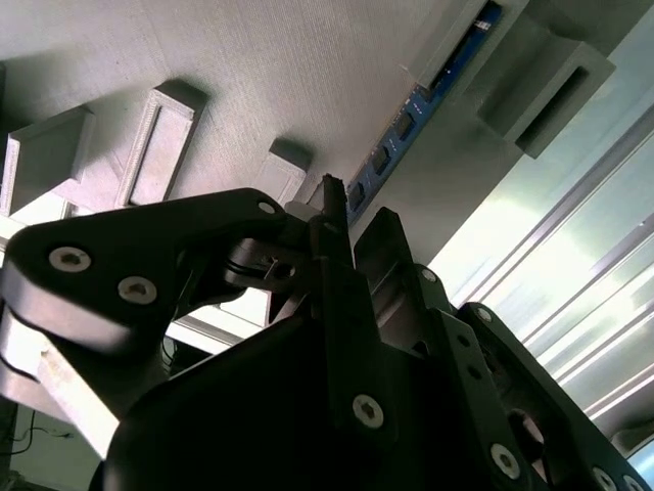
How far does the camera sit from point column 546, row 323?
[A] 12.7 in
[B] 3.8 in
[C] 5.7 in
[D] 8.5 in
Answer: D
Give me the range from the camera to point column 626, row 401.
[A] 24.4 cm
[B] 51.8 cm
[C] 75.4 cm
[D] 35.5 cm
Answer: A
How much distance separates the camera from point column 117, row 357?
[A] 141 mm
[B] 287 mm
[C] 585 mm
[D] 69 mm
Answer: D
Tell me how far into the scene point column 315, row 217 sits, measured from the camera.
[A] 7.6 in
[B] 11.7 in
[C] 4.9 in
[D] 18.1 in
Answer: C
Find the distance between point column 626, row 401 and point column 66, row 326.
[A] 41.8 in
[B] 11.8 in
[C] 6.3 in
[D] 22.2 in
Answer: B
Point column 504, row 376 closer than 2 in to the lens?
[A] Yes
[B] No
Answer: B
